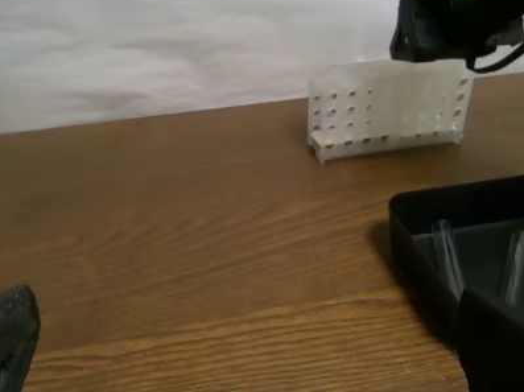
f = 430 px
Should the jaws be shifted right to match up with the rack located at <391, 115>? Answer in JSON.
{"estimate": true}
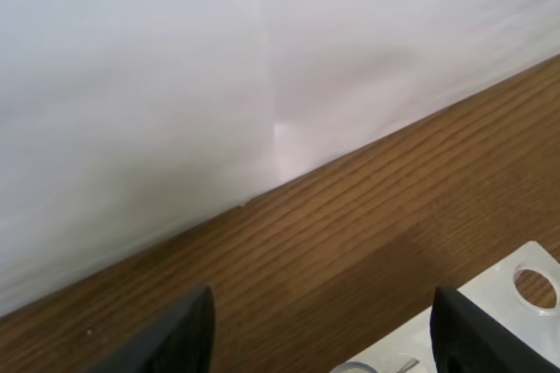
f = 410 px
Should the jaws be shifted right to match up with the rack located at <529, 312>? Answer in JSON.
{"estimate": true}
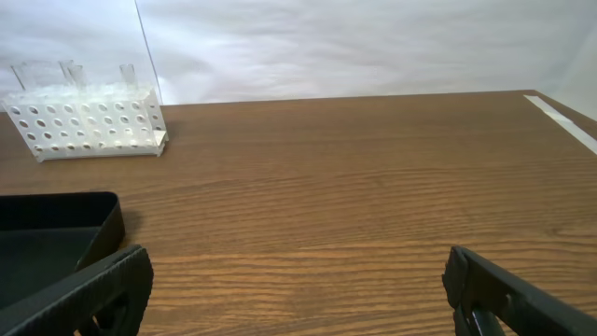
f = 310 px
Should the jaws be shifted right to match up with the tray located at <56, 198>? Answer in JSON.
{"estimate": false}
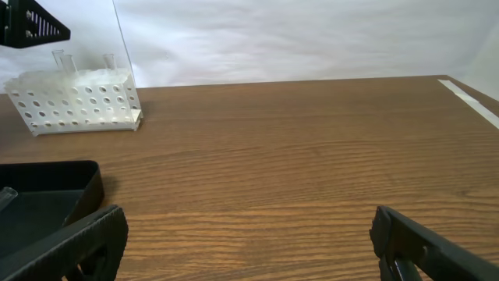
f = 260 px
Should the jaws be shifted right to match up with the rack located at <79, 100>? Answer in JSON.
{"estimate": false}
